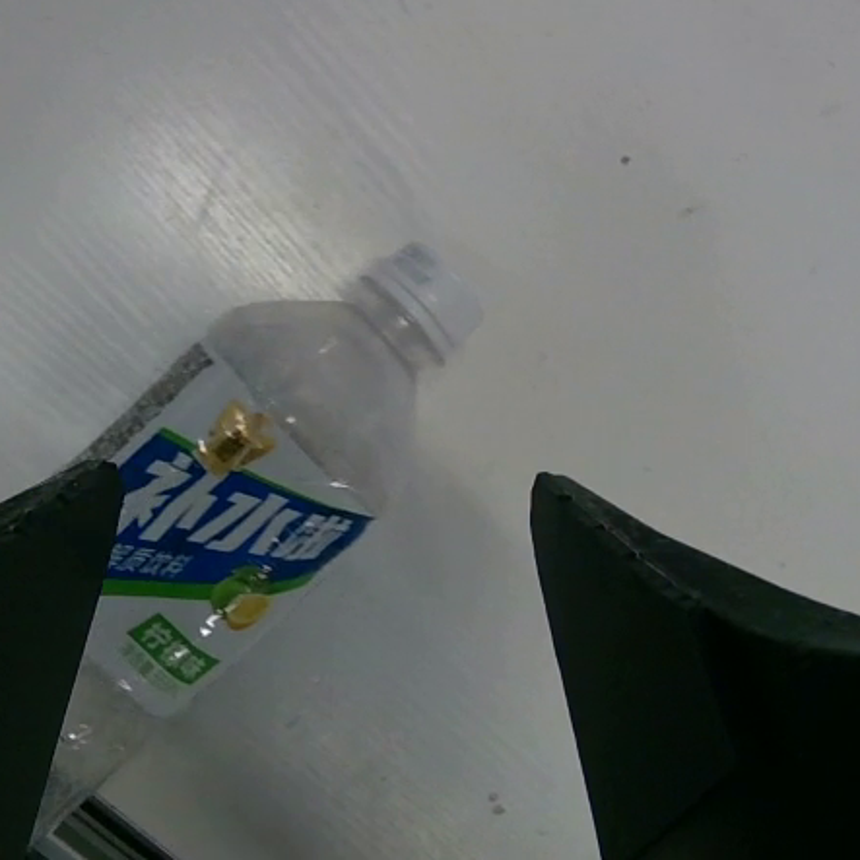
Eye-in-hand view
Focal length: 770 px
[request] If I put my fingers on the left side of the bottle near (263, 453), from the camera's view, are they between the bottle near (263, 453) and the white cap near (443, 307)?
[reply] No
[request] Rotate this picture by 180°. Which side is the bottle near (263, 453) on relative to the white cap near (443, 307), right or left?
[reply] Right
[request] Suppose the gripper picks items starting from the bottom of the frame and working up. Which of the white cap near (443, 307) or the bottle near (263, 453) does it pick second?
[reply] The white cap
